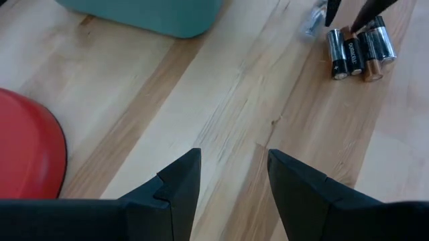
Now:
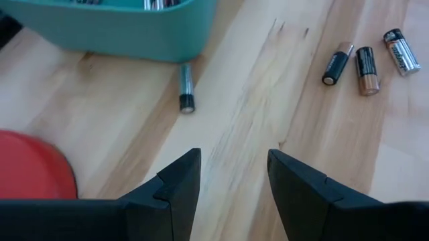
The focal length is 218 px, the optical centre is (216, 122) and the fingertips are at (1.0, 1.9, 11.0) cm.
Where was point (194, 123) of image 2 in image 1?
[188, 96]
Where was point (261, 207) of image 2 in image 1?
[247, 183]
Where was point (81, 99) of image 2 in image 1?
[77, 64]
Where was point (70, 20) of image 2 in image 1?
out of view
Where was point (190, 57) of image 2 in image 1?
[195, 35]
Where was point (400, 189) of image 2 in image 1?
[387, 178]
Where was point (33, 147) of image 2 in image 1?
[26, 109]
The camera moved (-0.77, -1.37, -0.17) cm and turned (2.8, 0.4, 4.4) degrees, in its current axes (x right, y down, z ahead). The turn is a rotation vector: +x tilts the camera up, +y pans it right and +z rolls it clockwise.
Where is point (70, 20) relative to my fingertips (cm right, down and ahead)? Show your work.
Same point in image 1: out of view, so can't triangulate
Estimated depth ≈ 18.0 cm
Right of the camera ≈ -12.2 cm
Down from the camera ≈ -8.6 cm
From the fingertips = (right, down, depth) − fingertips = (-12.2, -8.6, 18.0) − (1.0, 1.9, 11.0) = (-13.2, -10.5, 7.0) cm
Is that point where the fingertips would close? no
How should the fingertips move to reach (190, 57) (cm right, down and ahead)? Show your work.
Same point in image 1: (195, 35)
Lens distortion: too large to triangulate
Estimated depth ≈ 21.4 cm
Right of the camera = (x − centre x) × depth ÷ focal length = (190 − 216) × 21.4 ÷ 218 = -2.6 cm
Down from the camera = (y − centre y) × depth ÷ focal length = (57 − 122) × 21.4 ÷ 218 = -6.4 cm
From the fingertips = (right, down, depth) − fingertips = (-2.6, -6.4, 21.4) − (1.0, 1.9, 11.0) = (-3.6, -8.3, 10.4) cm
Is that point where the fingertips would close? no
